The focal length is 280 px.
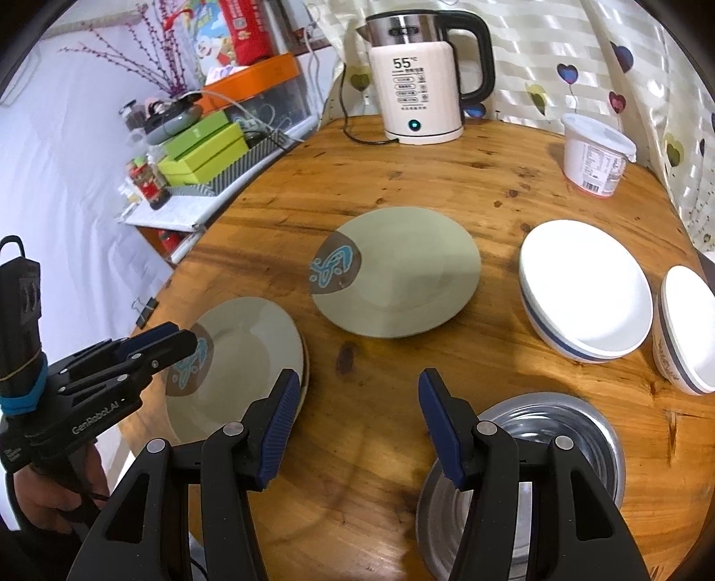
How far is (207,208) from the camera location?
45.5 cm

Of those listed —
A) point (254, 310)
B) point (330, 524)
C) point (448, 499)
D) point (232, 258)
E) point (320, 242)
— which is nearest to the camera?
point (448, 499)

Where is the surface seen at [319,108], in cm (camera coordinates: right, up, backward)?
(-10.6, 54.9, -62.9)

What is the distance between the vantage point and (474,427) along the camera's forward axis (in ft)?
0.247

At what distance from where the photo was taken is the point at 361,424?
0.180 meters

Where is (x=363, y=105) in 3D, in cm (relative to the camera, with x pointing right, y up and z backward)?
(1.7, 50.4, -56.7)

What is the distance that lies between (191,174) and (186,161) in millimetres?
39

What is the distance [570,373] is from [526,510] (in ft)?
0.343

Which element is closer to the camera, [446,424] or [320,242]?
[446,424]

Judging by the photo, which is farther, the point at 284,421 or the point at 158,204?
the point at 158,204

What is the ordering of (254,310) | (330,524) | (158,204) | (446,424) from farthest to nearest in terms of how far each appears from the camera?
(158,204) > (254,310) > (330,524) > (446,424)

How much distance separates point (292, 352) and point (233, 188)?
44.3cm

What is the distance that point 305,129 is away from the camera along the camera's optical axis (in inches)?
23.69

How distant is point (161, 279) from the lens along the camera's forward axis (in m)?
0.999

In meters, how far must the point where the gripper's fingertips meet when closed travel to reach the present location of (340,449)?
0.079

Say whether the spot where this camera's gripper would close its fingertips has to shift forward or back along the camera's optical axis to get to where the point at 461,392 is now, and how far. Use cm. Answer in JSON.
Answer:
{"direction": "forward", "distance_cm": 4.5}

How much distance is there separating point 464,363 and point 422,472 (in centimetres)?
8.3

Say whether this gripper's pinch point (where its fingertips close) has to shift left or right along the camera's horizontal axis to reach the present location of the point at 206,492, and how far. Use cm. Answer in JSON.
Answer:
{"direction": "left", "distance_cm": 3.8}

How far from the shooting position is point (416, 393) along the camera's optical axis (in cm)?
18.3

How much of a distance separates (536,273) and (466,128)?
0.402 metres

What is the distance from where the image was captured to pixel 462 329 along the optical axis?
7.91 inches

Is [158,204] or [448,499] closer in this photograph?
[448,499]

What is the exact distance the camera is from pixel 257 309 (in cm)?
23.7

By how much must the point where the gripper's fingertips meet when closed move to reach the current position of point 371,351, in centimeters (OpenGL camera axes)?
(1.0, -0.1, -8.1)

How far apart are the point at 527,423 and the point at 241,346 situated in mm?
235

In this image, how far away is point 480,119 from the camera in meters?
0.423

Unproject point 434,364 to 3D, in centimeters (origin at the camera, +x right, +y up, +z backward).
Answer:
(5.7, -4.4, -19.2)
